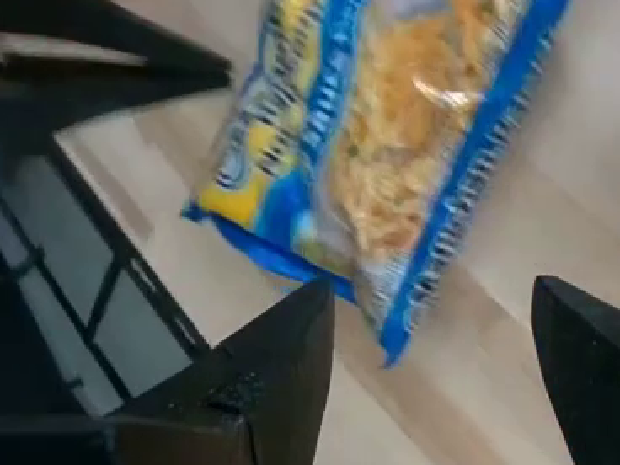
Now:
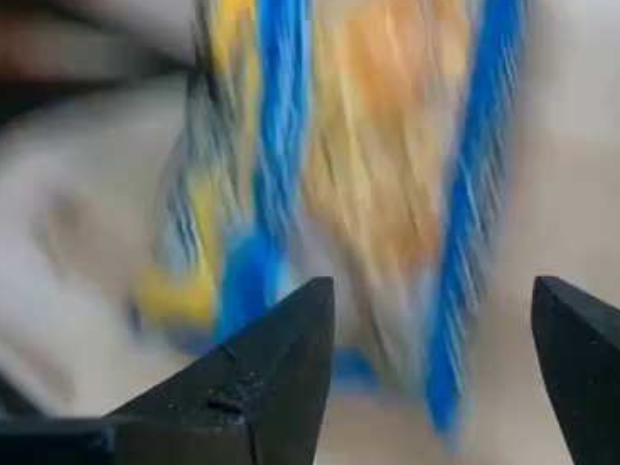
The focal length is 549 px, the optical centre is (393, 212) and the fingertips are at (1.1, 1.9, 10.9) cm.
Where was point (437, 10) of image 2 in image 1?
[461, 58]
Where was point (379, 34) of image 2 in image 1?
[411, 68]
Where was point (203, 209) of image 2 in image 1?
[257, 147]
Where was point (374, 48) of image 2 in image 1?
[404, 78]
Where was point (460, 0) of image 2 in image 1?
[481, 55]
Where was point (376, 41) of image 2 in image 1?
[407, 72]
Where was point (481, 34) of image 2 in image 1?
[498, 86]
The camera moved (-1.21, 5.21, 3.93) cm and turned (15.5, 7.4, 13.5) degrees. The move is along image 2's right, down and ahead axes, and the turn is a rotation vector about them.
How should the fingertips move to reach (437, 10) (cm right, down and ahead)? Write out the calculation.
In image 1: (461, 58)
Lens distortion: small
With the camera's turn undone = (461, 58) rotated by (-15.5, -7.4, -13.5) degrees = (370, 207)
Parallax in y = 207 - 10 = 197 px
Pixels from centre = 207 - 212 = -5 px
Depth = (focal length * move down - pixels from centre * move ahead) / parallax = (549 * 5.21 - (-5) * 3.93) / 197 = (2860.29 - (-19.65)) / 197 = 2879.94 / 197 = 14.6 cm
Right of the camera = (x - centre x) * depth / focal length = (437 - 393) * 14.6 / 549 = 1.2 cm
Down from the camera = (y - centre y) * depth / focal length = (10 - 212) * 14.6 / 549 = -5.4 cm
Offset = (right, down, depth) - fingertips = (1.2, -5.4, 14.6) - (1.1, 1.9, 10.9) = (0.1, -7.3, 3.7) cm
Between the fingers? no
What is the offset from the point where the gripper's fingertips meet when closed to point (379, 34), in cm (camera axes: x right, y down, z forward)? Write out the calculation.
In image 1: (411, 68)
Lens distortion: small
With the camera's turn undone = (411, 68) rotated by (-15.5, -7.4, -13.5) degrees = (325, 226)
Parallax in y = 226 - 34 = 192 px
Pixels from centre = 226 - 212 = 14 px
Depth = (focal length * move down - pixels from centre * move ahead) / parallax = (549 * 5.21 - 14 * 3.93) / 192 = (2860.29 - 55.02) / 192 = 2805.27 / 192 = 14.6 cm
Right of the camera = (x - centre x) * depth / focal length = (379 - 393) * 14.6 / 549 = -0.4 cm
Down from the camera = (y - centre y) * depth / focal length = (34 - 212) * 14.6 / 549 = -4.7 cm
Offset = (right, down, depth) - fingertips = (-0.4, -4.7, 14.6) - (1.1, 1.9, 10.9) = (-1.5, -6.6, 3.7) cm
Between the fingers? no
